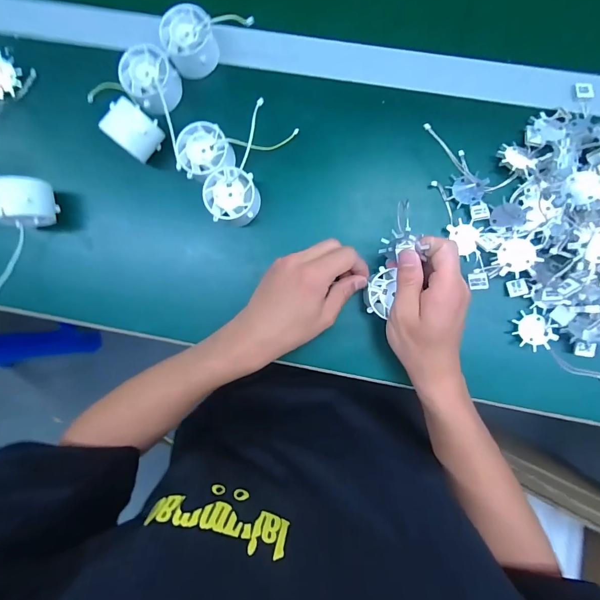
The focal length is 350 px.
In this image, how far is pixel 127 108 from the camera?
0.326 m

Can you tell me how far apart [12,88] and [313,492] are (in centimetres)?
50.3

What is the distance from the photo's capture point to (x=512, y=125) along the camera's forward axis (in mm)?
355

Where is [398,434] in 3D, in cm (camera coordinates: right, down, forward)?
(10.1, 13.9, 37.3)

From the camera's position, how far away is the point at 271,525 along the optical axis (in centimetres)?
23.5

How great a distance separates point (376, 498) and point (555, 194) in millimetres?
306

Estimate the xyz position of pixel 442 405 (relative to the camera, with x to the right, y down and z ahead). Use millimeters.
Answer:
(125, 92, 315)

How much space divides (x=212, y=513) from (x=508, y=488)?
0.886ft

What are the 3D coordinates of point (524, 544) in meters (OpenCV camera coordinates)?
(0.199, 0.217, 0.326)

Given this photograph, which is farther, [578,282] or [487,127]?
[487,127]

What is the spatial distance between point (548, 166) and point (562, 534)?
0.911m

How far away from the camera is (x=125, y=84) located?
33.4 cm

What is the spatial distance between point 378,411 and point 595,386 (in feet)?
0.713

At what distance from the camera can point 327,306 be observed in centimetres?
32.2

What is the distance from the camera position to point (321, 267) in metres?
0.303

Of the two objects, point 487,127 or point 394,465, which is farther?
point 487,127

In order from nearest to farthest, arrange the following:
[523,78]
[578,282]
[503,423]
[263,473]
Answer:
[263,473] < [578,282] < [523,78] < [503,423]

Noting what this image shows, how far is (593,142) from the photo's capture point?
1.112ft

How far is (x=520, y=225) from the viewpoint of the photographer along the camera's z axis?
1.124 feet

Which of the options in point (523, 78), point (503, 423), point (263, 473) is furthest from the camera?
point (503, 423)

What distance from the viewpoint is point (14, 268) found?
36.0cm

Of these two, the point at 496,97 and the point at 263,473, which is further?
the point at 496,97

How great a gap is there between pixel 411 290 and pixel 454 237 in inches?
3.61
